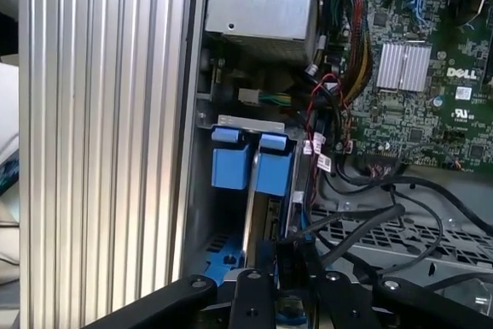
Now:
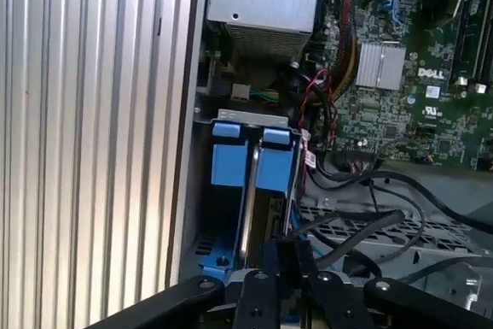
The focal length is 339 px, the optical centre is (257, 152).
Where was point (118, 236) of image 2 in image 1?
[148, 229]
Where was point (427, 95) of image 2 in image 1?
[457, 96]
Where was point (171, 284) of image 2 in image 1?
[173, 280]
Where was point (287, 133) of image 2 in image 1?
[284, 139]
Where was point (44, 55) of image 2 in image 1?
[86, 63]
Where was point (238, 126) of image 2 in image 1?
[237, 132]
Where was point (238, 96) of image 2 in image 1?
[248, 100]
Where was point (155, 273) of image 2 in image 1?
hidden
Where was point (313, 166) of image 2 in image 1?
[328, 169]
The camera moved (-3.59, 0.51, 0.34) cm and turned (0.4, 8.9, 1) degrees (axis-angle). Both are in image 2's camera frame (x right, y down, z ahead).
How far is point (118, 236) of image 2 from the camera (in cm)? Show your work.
Match in image 1: (148, 229)
Lens distortion: small
Corrected for the turn = (148, 229) rotated by (-0.4, -8.9, -1) degrees = (88, 239)
Shift in x = 88 - 118 = -30 px
Pixels from centre = 88 - 257 = -169 px
Depth = (focal length * move right - pixels from centre * move ahead) / shift = (339 * (-3.59) - (-169) * 0.34) / (-30) = (-1217.01 - (-57.46)) / (-30) = -1159.55 / (-30) = 38.7 cm
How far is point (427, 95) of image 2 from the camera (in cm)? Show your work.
Match in image 1: (457, 96)
Lens distortion: small
Corrected for the turn = (457, 96) rotated by (-0.4, -8.9, -1) degrees = (390, 100)
Shift in x = 390 - 427 = -37 px
Pixels from centre = 390 - 257 = 133 px
Depth = (focal length * move right - pixels from centre * move ahead) / shift = (339 * (-3.59) - 133 * 0.34) / (-37) = (-1217.01 - 45.22) / (-37) = -1262.23 / (-37) = 34.1 cm
